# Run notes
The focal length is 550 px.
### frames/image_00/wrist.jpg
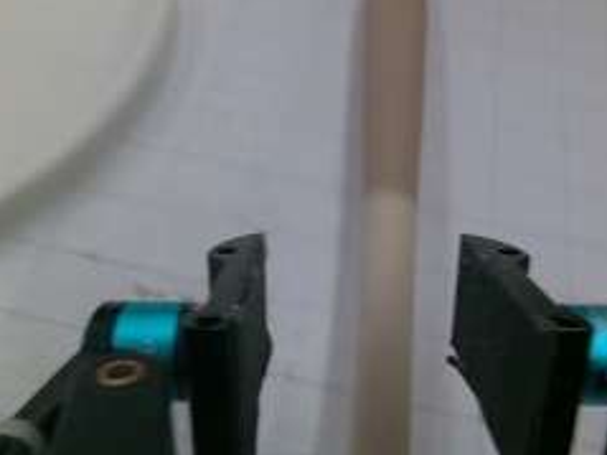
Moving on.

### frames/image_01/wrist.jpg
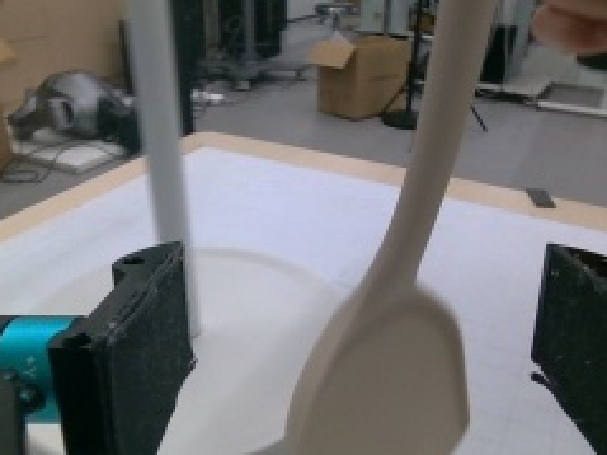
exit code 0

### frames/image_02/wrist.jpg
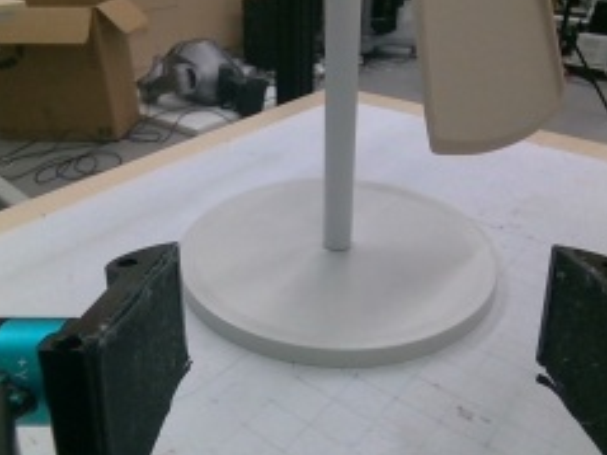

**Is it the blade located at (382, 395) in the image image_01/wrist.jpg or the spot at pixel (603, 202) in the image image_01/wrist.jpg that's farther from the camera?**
The spot at pixel (603, 202) in the image image_01/wrist.jpg.

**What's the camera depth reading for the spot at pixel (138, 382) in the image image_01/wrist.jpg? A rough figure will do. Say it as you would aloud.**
Eight centimetres.

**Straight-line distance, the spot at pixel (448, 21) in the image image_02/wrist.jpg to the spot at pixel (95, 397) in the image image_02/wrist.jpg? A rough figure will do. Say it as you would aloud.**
Twenty-one centimetres.

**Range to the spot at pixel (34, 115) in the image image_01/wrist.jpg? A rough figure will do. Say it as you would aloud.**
Two hundred forty-five centimetres.

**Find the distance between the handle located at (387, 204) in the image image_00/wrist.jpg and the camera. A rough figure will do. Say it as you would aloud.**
Sixteen centimetres.

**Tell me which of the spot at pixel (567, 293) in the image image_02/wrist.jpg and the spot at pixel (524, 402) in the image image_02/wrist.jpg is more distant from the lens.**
The spot at pixel (524, 402) in the image image_02/wrist.jpg.

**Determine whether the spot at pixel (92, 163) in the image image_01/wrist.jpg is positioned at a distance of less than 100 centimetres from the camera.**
No.

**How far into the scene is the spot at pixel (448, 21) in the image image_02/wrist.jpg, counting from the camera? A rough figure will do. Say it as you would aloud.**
Twenty-three centimetres.

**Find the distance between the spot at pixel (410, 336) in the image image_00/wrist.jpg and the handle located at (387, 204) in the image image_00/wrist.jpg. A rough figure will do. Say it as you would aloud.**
Four centimetres.

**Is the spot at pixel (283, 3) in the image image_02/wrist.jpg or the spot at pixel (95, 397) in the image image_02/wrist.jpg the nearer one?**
The spot at pixel (95, 397) in the image image_02/wrist.jpg.

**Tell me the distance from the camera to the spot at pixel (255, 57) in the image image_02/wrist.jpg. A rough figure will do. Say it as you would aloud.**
Three hundred nineteen centimetres.

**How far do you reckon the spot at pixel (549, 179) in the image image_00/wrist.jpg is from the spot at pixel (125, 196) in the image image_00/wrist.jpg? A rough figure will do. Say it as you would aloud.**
Thirteen centimetres.

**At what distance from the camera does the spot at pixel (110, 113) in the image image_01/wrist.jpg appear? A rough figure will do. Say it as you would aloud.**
Two hundred forty-two centimetres.

